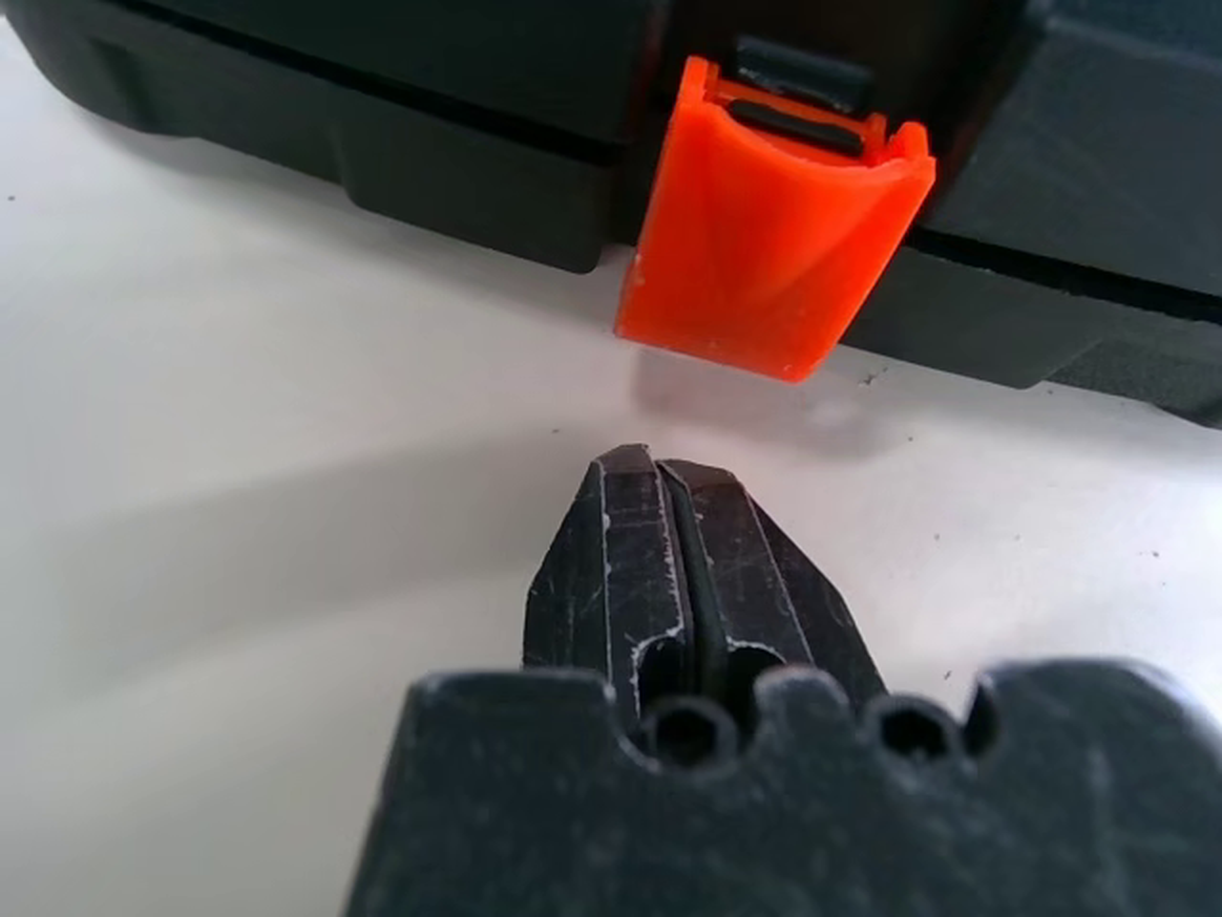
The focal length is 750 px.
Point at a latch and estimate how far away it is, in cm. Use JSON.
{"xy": [774, 213], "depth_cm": 7.7}
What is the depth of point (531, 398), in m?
0.118
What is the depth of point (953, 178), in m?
0.084
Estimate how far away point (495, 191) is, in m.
0.111
